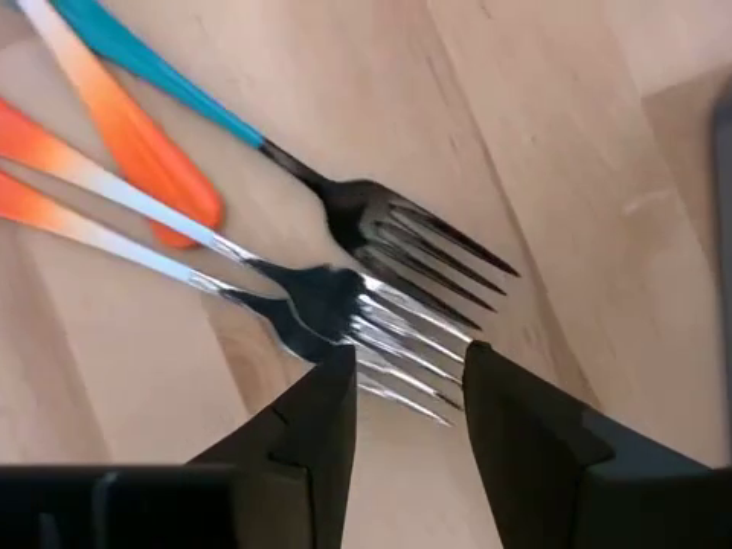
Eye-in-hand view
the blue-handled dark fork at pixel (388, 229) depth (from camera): 13.9 cm
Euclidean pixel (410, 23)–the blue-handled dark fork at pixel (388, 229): 6.0 cm
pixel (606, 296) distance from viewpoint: 13.9 cm
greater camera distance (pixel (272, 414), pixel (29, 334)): Pixel (29, 334)
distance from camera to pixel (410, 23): 14.2 cm
